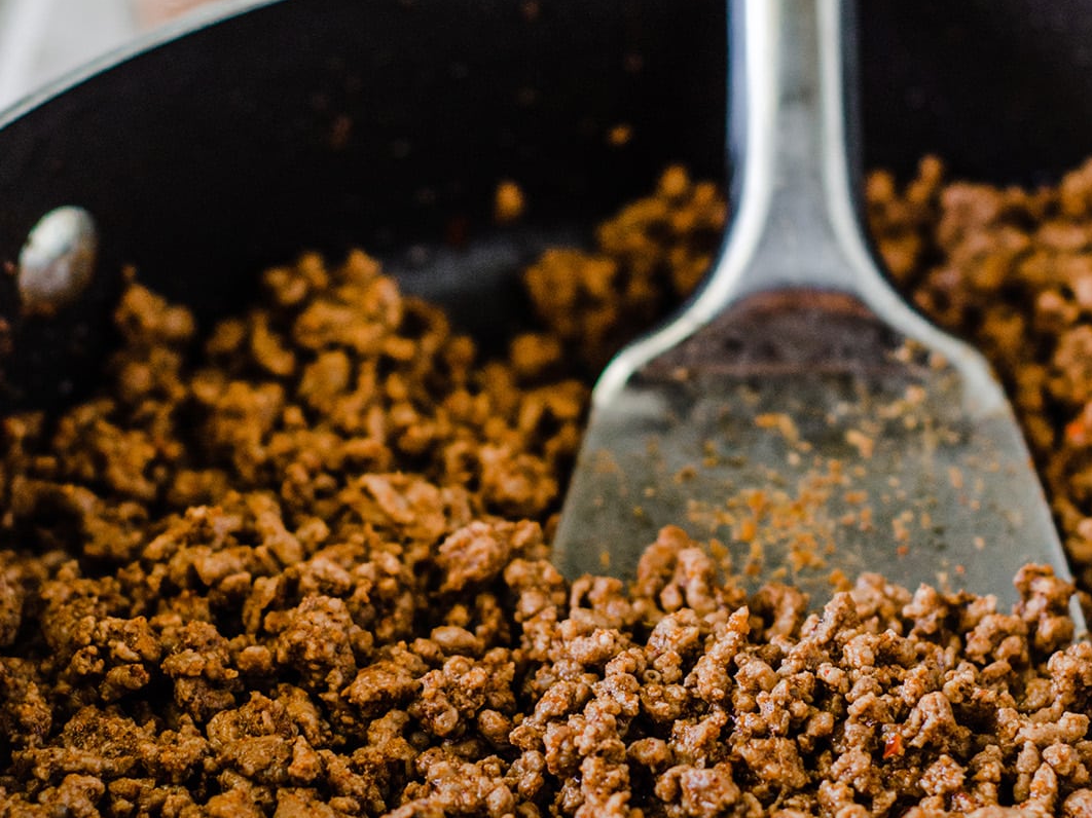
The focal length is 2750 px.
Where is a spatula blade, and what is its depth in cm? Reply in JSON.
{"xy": [809, 456], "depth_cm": 44.5}
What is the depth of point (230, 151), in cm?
46.2
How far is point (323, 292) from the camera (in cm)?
47.1
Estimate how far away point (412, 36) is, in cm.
47.0
